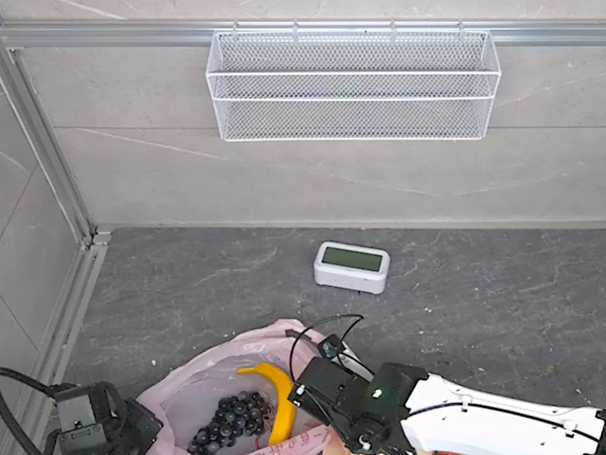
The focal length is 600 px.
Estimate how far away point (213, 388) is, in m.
0.982
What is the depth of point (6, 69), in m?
0.957
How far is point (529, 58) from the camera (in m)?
0.994
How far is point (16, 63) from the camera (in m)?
0.968
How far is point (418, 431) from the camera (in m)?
0.573
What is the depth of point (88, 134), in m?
1.095
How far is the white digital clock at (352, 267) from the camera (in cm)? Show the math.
Edges: (313, 262), (391, 272)
True span ≈ 14.7 cm
Span in pixels = √((391 − 313)² + (272 − 262)²) = 79 px
Distance from the camera = focal length × true span ÷ span in pixels = 600 × 14.7 ÷ 79 = 111.6 cm
